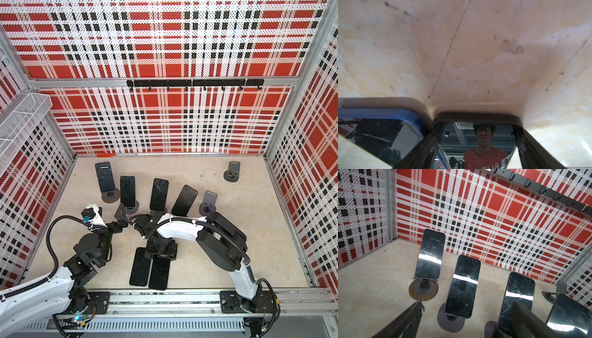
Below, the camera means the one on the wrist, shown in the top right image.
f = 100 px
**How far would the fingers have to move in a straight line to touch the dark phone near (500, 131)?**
0.024 metres, roughly.

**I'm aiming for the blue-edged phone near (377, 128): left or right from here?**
For the blue-edged phone near (377, 128), it's left.

